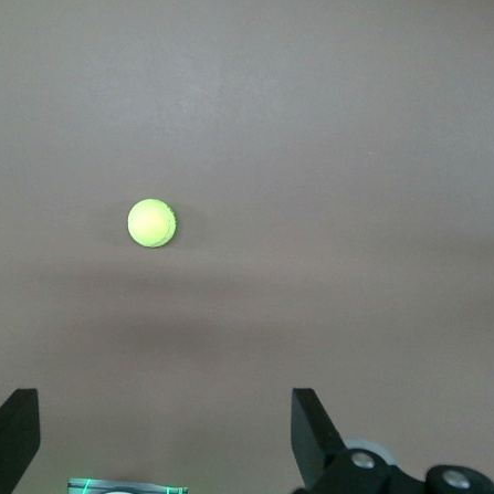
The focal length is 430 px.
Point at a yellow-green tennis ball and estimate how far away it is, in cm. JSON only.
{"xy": [151, 223], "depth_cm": 56.5}
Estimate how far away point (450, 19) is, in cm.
57.2
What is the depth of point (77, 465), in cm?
67.7
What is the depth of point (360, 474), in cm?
9.9
